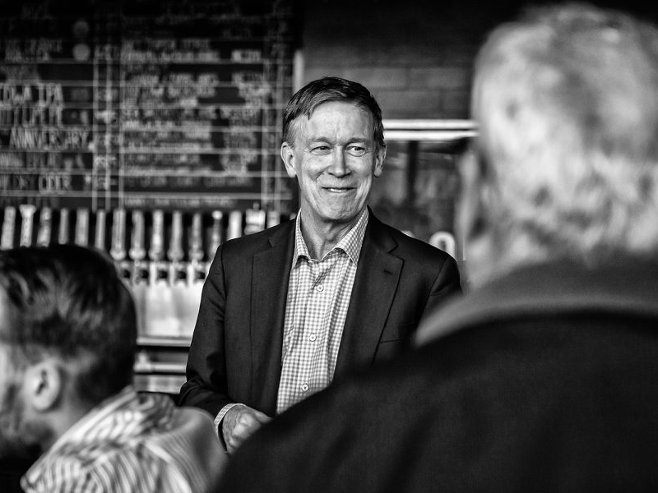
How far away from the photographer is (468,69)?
14.5 ft

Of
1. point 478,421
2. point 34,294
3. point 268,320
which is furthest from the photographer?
point 268,320

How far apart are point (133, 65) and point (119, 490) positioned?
362cm

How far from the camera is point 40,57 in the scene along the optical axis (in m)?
4.48

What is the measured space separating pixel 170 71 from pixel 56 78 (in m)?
0.60

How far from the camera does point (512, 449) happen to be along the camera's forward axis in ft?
2.25

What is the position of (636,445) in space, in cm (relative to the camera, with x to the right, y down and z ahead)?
(23, 15, 67)

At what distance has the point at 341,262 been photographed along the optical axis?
82.8 inches

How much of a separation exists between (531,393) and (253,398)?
1.39m

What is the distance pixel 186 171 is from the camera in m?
4.40

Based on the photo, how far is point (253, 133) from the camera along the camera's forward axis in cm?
436

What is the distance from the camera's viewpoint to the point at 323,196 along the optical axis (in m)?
2.09

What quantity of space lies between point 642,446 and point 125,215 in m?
3.88

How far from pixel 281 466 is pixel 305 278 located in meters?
1.38

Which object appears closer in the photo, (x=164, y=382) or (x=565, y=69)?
(x=565, y=69)

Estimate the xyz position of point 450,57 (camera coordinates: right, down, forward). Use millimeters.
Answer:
(607, -948, 4393)

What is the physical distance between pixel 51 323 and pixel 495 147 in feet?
2.35

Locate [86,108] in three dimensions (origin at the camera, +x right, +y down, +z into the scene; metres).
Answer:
(-1.24, -0.71, 4.45)

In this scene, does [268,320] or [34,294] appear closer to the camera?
[34,294]

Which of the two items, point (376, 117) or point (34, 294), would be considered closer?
point (34, 294)

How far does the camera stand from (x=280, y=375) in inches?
78.8

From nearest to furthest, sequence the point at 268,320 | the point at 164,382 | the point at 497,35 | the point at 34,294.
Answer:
1. the point at 497,35
2. the point at 34,294
3. the point at 268,320
4. the point at 164,382

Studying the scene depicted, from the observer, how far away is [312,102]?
2.09 meters
